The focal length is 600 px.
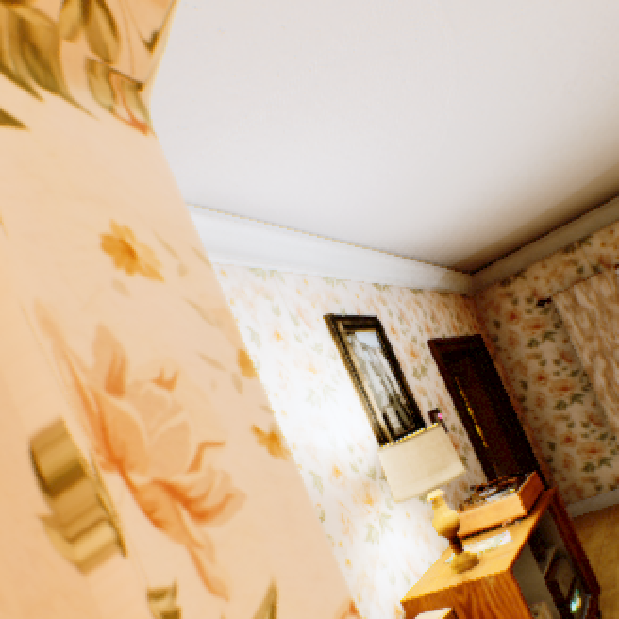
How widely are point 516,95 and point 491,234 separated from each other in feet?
8.86

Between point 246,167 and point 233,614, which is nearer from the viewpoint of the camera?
point 233,614

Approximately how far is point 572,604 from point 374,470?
5.07ft

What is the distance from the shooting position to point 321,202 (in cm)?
368

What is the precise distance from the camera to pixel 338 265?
14.3 feet

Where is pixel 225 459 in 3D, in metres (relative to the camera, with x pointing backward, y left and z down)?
(-0.62, 0.08, 0.16)

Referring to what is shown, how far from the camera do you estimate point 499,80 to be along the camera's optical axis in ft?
10.2

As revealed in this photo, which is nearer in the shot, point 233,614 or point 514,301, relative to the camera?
point 233,614

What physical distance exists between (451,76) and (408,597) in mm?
2576

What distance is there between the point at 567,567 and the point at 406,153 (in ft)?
9.30

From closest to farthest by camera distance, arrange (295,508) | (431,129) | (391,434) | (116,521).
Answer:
(116,521), (295,508), (431,129), (391,434)

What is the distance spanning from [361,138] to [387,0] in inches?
34.7

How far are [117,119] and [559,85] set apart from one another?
10.7 feet

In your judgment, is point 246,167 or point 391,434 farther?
point 391,434

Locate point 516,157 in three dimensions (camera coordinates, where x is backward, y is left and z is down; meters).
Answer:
(-4.19, -1.44, -1.01)

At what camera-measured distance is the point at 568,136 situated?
4208 millimetres

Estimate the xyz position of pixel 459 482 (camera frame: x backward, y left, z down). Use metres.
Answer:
(-4.43, -1.18, 1.35)

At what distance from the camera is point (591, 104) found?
12.6 feet

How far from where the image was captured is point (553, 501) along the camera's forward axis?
399 cm

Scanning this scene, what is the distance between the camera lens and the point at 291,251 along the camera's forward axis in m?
3.85

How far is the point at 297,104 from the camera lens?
268cm

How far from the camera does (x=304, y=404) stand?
3.25 meters

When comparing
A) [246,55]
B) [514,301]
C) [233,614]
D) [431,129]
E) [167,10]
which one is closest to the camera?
[233,614]
